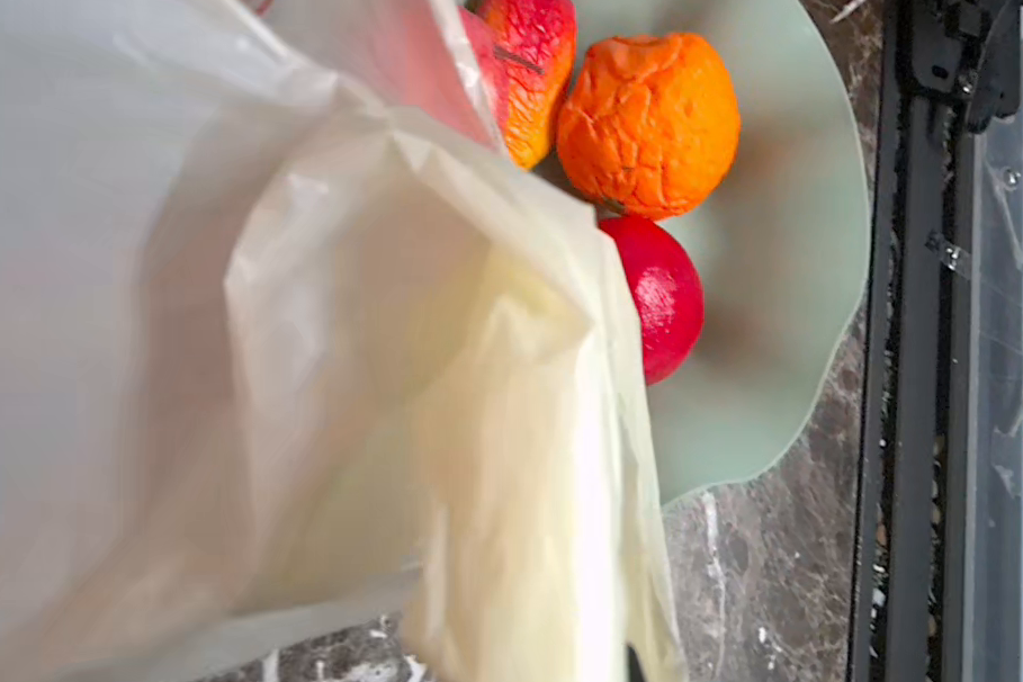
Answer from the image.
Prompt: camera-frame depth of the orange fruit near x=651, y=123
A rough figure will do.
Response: 27 centimetres

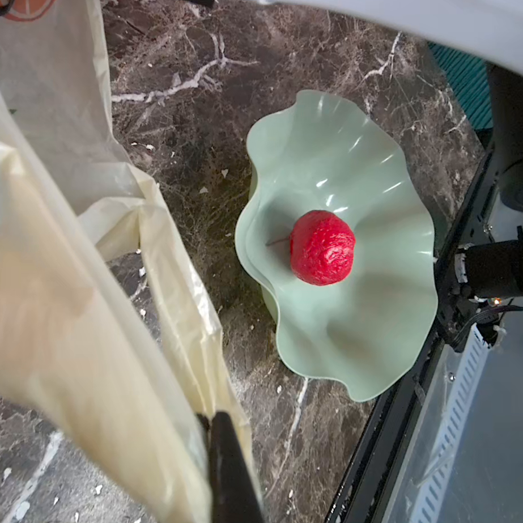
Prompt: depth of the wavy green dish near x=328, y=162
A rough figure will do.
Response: 36 centimetres

